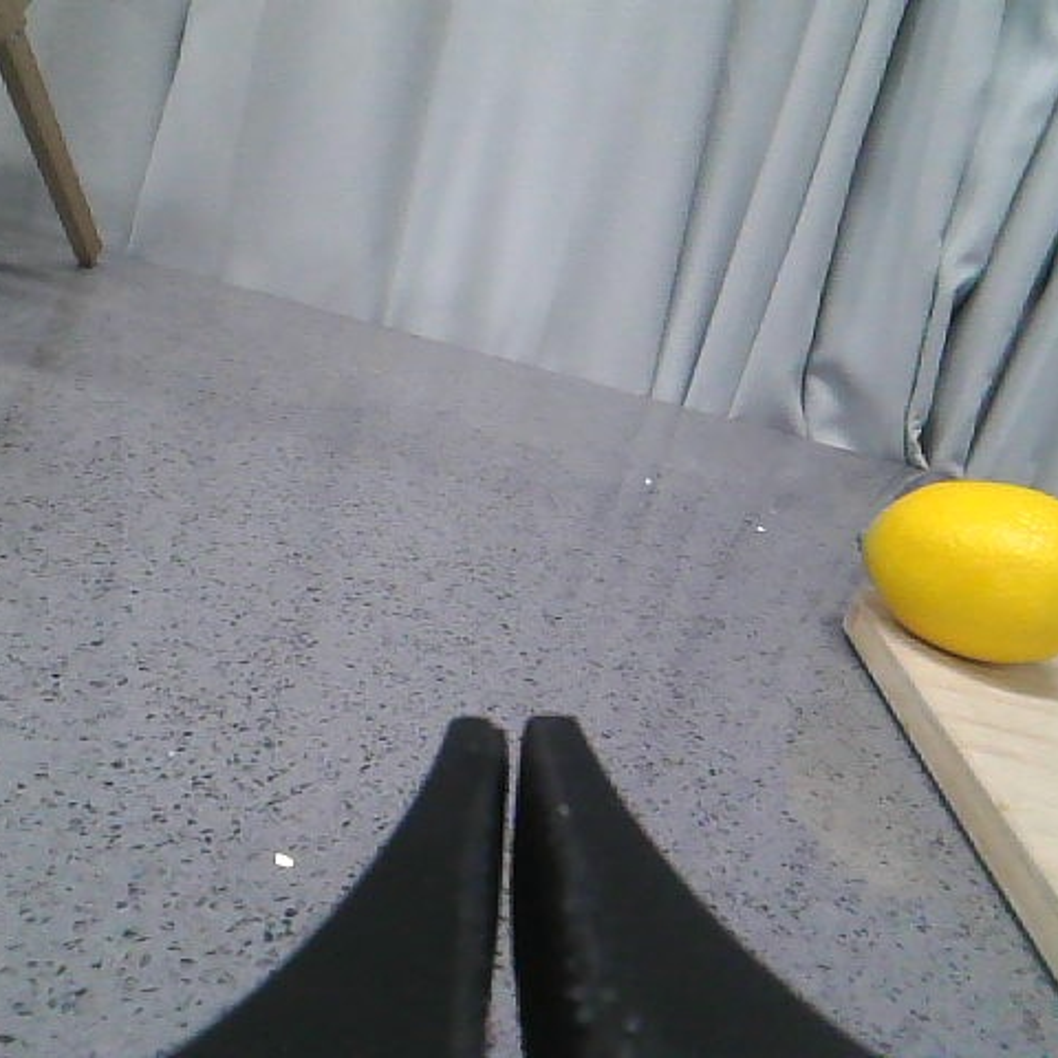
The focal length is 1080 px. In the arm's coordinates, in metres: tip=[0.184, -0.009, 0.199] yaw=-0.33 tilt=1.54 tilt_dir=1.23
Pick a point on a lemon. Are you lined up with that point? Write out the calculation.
Lemon: pixel (990, 569)
Spot straight below the gripper: below the image
Offset right in the image ~ 0.191 m
Offset up in the image ~ 0.250 m
Image right, in the arm's axes = (cos(yaw), sin(yaw)) = (cos(-0.33), sin(-0.33)) = (0.946, -0.324)
Image up, in the arm's axes = (-sin(yaw), cos(yaw)) = (0.324, 0.946)
Move = offset right * image right + offset up * image up = 0.191 * (0.946, -0.324) + 0.250 * (0.324, 0.946) = (0.262, 0.175) m
Goal = tip + move = (0.184, -0.009) + (0.262, 0.175) = (0.446, 0.166) m
Length of the move = sqrt(0.262**2 + 0.175**2) = 0.315 m
Lined up (within 0.02 m)? 0.315 >= 0.02, so no
